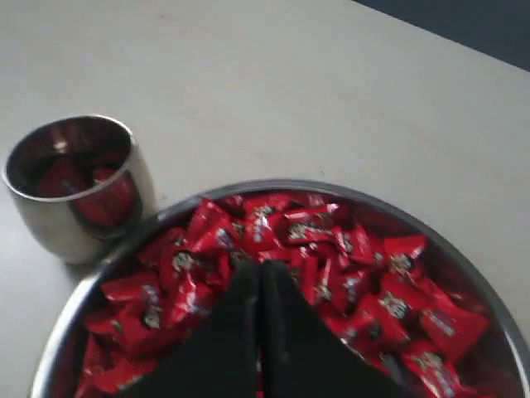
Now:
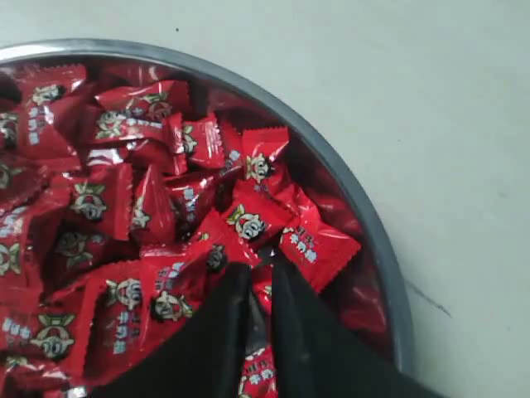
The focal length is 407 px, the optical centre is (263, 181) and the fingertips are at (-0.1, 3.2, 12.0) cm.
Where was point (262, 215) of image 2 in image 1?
[407, 300]
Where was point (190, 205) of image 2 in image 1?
[351, 289]
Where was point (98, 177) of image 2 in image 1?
[296, 265]
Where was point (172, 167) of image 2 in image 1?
[338, 261]
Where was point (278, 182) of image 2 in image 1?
[418, 275]
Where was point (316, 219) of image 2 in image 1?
[450, 304]
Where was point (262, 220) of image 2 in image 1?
[407, 304]
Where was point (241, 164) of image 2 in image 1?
[384, 263]
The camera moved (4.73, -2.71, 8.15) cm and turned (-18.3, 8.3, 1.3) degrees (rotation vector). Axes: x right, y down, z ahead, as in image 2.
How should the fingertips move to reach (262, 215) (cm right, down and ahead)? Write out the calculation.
Match in image 1: (407, 300)
Lens distortion: small
Corrected for the turn = (407, 300) rotated by (18.3, -8.3, -1.3) degrees = (340, 162)
Parallax in x = 340 − 262 = 78 px
Pixels from centre = 340 − 263 = 77 px
Depth = (focal length × move right − pixels from centre × move ahead) ÷ parallax = (407 × 4.73 − 77 × 8.15) ÷ 78 = (1925.11 − 627.55) ÷ 78 = 1297.56 ÷ 78 = 16.6 cm
Right of the camera = (x − centre x) × depth ÷ focal length = (262 − 263) × 16.6 ÷ 407 = 0.0 cm
Down from the camera = (y − centre y) × depth ÷ focal length = (215 − 181) × 16.6 ÷ 407 = 1.4 cm
From the fingertips = (right, down, depth) − fingertips = (0.0, 1.4, 16.6) − (-0.1, 3.2, 12.0) = (0.1, -1.8, 4.6) cm
Between the fingers? no
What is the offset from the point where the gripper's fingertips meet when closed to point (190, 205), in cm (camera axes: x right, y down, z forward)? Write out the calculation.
Match in image 1: (351, 289)
Lens distortion: small
Corrected for the turn = (351, 289) rotated by (18.3, -8.3, -1.3) degrees = (289, 154)
Parallax in x = 289 − 190 = 99 px
Pixels from centre = 289 − 263 = 26 px
Depth = (focal length × move right − pixels from centre × move ahead) ÷ parallax = (407 × 4.73 − 26 × 8.15) ÷ 99 = (1925.11 − 211.9) ÷ 99 = 1713.21 ÷ 99 = 17.3 cm
Right of the camera = (x − centre x) × depth ÷ focal length = (190 − 263) × 17.3 ÷ 407 = -3.1 cm
Down from the camera = (y − centre y) × depth ÷ focal length = (205 − 181) × 17.3 ÷ 407 = 1.0 cm
From the fingertips = (right, down, depth) − fingertips = (-3.1, 1.0, 17.3) − (-0.1, 3.2, 12.0) = (-3.0, -2.2, 5.3) cm
Between the fingers? no
